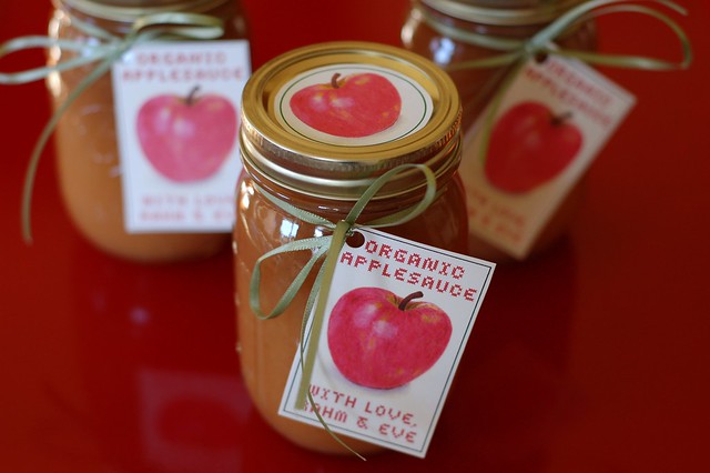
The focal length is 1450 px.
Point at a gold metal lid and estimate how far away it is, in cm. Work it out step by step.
Location: (359, 151)
Edge pixels: (242, 124), (459, 116)
Apparent span = √((459 - 242)² + (124 - 116)²) = 217 px
Physical span ≈ 6.8 cm
Distance = focal length · physical span / apparent span = 1450 · 6.8 / 217 = 45.4 cm
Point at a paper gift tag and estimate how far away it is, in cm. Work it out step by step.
Location: (391, 340)
Edge pixels: (346, 440), (433, 249)
Apparent span = √((433 - 346)² + (440 - 249)²) = 210 px
Physical span ≈ 6.7 cm
Distance = focal length · physical span / apparent span = 1450 · 6.7 / 210 = 46.3 cm
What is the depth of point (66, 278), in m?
0.591
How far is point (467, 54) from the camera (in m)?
0.544
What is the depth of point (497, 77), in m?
0.549
